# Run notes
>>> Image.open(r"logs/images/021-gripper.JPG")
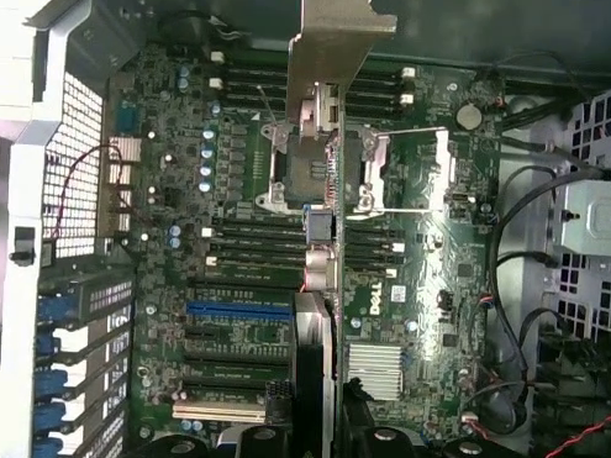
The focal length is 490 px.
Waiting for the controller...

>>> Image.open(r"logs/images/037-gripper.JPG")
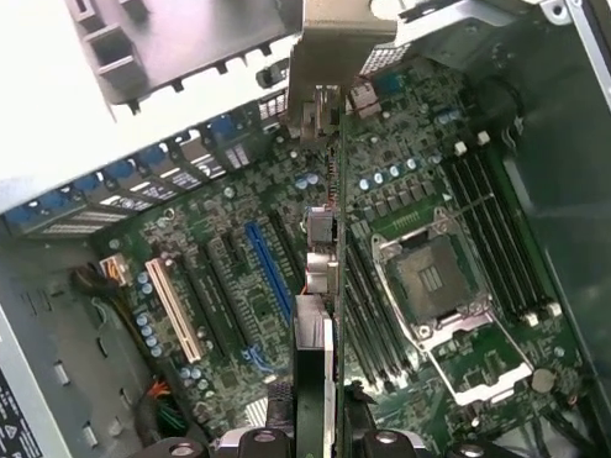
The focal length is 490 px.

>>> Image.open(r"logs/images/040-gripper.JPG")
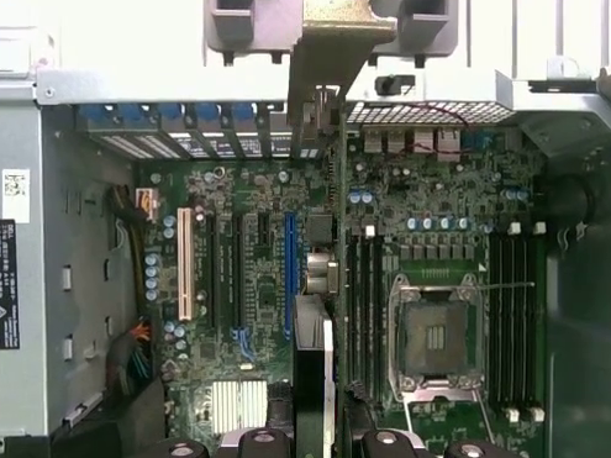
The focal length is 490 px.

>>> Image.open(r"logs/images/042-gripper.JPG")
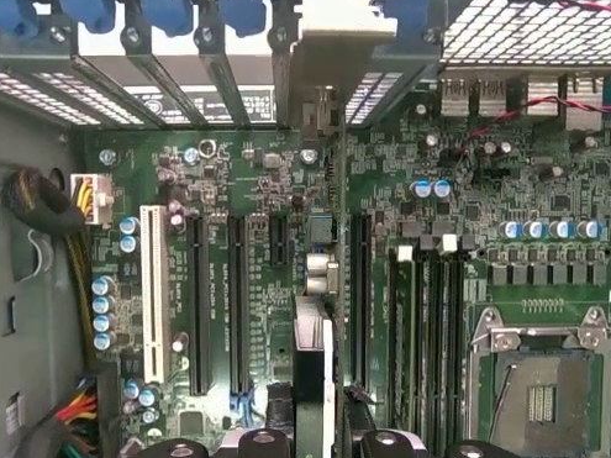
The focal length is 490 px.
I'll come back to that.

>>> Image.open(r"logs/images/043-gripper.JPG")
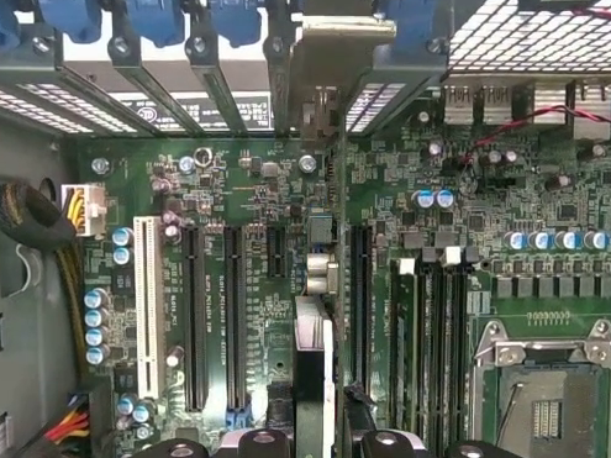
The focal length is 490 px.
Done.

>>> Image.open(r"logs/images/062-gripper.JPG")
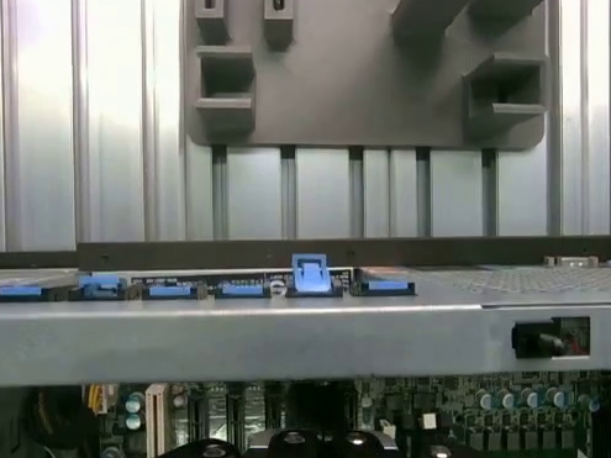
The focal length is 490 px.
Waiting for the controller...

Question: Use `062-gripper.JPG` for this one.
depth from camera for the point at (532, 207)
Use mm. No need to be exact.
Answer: 294

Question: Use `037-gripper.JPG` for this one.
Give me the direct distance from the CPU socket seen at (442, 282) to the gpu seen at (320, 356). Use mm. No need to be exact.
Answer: 280

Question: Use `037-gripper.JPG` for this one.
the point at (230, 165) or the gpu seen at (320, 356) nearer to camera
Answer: gpu seen at (320, 356)

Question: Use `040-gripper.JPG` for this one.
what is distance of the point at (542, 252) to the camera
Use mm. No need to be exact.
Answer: 392

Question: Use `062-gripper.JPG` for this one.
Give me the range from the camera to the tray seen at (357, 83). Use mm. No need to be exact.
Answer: 283

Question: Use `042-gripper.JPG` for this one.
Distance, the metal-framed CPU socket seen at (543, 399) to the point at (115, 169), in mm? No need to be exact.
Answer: 249

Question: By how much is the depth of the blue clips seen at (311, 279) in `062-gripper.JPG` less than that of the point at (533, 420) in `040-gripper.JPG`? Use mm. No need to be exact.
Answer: 230

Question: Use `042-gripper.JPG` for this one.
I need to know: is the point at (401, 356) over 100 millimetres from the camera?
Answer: Yes.

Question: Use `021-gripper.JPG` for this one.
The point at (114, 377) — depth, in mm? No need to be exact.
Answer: 345

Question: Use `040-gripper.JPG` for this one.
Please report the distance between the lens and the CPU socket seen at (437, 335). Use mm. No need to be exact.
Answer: 388

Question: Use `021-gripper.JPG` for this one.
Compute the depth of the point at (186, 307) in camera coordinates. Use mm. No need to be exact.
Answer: 382

